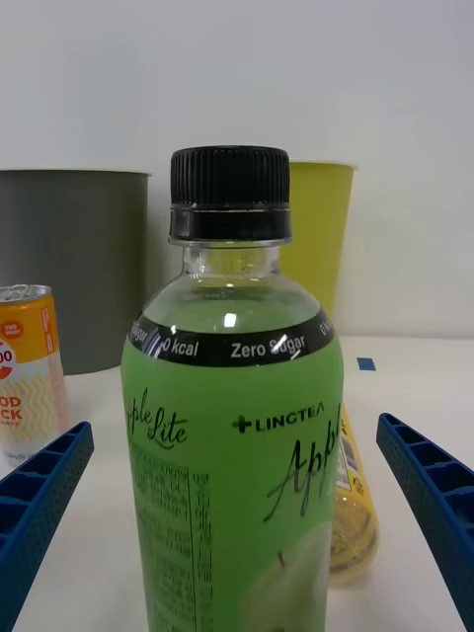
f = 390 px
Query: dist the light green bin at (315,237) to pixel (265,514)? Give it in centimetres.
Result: 32.0 cm
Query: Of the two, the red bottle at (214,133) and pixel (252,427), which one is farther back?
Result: Not found
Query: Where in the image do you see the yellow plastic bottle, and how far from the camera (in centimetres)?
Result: (351,504), 18.7 cm
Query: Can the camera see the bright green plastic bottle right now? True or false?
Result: True
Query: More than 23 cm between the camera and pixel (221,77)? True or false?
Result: True
